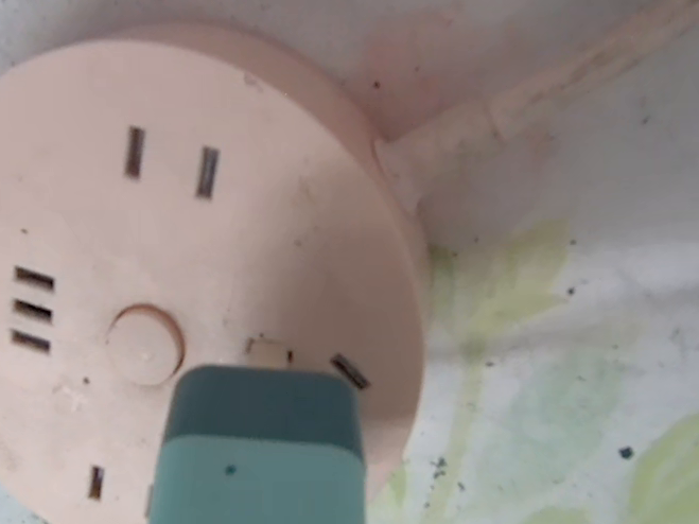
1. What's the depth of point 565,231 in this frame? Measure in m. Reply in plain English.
The camera depth at point 565,231 is 0.142 meters.
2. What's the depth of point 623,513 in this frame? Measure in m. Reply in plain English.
The camera depth at point 623,513 is 0.161 meters.
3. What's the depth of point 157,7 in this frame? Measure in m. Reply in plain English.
The camera depth at point 157,7 is 0.136 meters.
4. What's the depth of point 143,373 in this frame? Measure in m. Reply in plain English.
The camera depth at point 143,373 is 0.126 meters.
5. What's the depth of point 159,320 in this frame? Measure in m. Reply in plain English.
The camera depth at point 159,320 is 0.123 meters.
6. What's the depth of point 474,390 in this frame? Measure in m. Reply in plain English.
The camera depth at point 474,390 is 0.155 meters.
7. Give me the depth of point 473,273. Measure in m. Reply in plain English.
Seen from the camera, point 473,273 lies at a depth of 0.147 meters.
